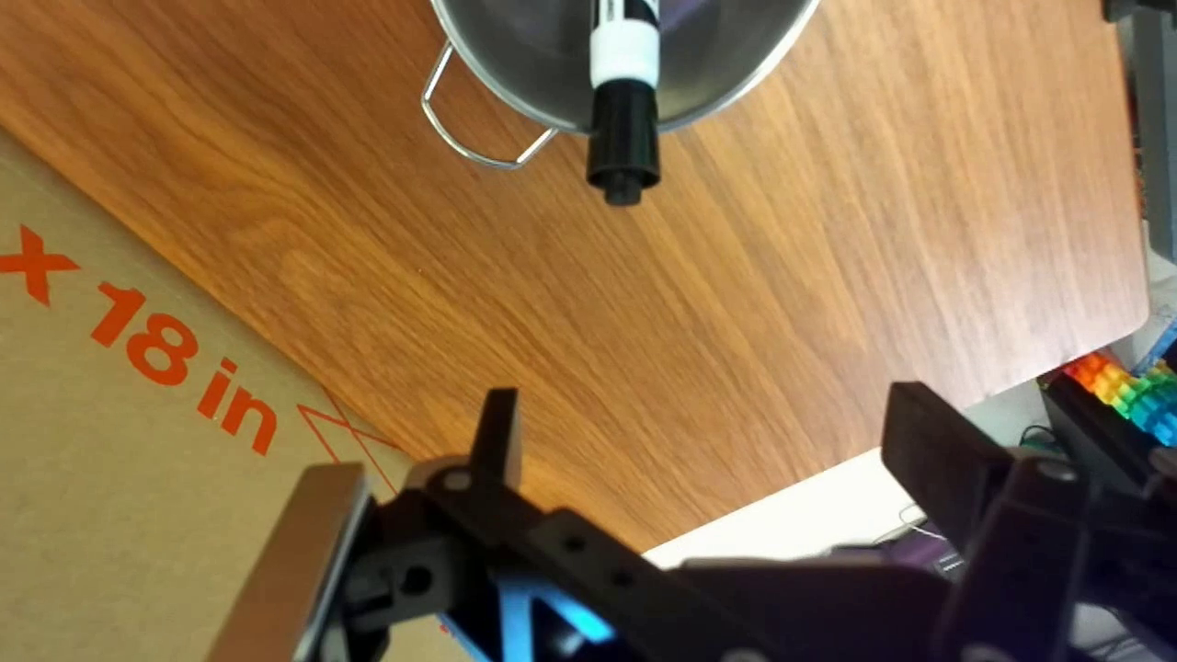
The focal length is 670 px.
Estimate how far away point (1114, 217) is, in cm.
28.8
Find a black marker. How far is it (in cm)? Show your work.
Pixel: (622, 42)
Endpoints: (594, 102), (656, 102)
Size in the image = 656 − 594 = 62 px
Physical size ≈ 1.4 cm
Distance = focal length × physical size ÷ size in the image = 670 × 1.4 ÷ 62 = 15.1 cm
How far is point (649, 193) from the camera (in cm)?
26.4
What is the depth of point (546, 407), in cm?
32.7
